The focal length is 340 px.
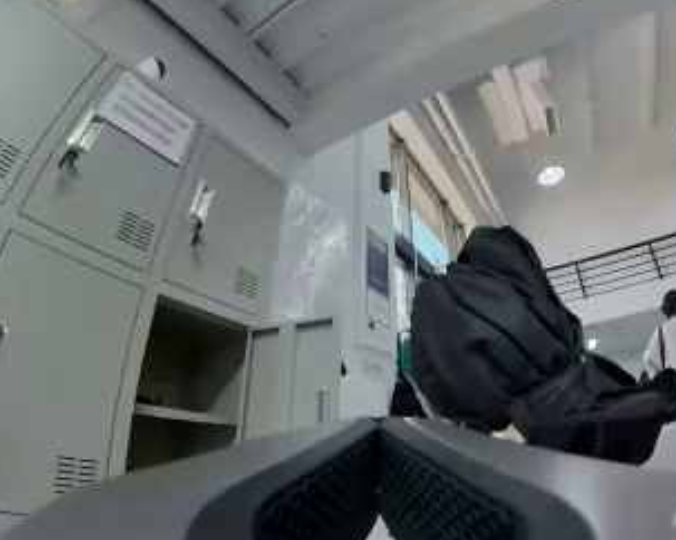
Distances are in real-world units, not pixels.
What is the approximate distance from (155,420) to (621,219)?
7.53 m

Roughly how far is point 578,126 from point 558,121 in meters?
0.37

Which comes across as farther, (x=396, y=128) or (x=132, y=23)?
(x=396, y=128)

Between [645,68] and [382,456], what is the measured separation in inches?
230.56

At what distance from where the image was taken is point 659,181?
4494 mm

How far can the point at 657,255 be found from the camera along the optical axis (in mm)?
4886

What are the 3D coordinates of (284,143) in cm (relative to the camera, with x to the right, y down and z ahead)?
(-32.4, -73.5, 190.4)

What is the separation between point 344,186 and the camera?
237.4 cm

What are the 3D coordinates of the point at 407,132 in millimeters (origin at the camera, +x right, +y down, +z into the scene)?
(995, -2045, 4679)

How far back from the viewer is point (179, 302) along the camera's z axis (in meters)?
0.68

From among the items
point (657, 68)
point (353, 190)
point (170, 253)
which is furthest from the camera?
point (657, 68)

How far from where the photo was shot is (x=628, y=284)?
201.81 inches

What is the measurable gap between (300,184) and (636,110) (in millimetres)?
5443

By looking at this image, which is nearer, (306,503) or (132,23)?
(306,503)

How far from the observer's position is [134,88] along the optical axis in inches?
26.50

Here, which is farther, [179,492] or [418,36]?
[418,36]

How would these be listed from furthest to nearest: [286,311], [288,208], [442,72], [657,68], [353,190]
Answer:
1. [657,68]
2. [353,190]
3. [442,72]
4. [288,208]
5. [286,311]

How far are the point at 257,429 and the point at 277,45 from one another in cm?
186.8

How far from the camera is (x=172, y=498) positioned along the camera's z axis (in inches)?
2.46

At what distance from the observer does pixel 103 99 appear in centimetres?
60.8

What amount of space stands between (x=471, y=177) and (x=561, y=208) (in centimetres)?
211.3

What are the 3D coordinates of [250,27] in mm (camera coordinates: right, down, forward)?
(-497, -1278, 1553)

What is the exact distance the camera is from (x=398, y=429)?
0.10 metres
